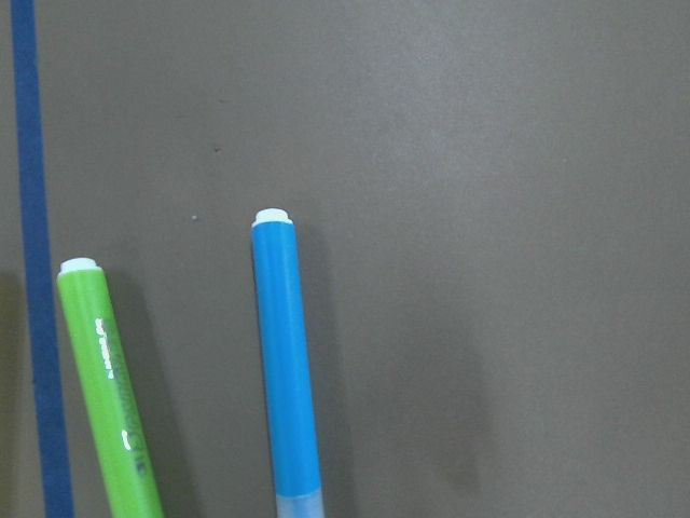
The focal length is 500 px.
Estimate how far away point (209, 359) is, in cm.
18.1
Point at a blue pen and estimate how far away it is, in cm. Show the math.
Location: (276, 270)
Edge pixels: (263, 366), (307, 361)
Size in the image = sqrt((307 - 263)^2 + (366 - 361)^2) = 44 px
Real size ≈ 1.5 cm
Depth = focal length * real size / size in the image = 500 * 1.5 / 44 = 17.0 cm
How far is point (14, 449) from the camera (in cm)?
17.6
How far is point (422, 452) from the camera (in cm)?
17.4
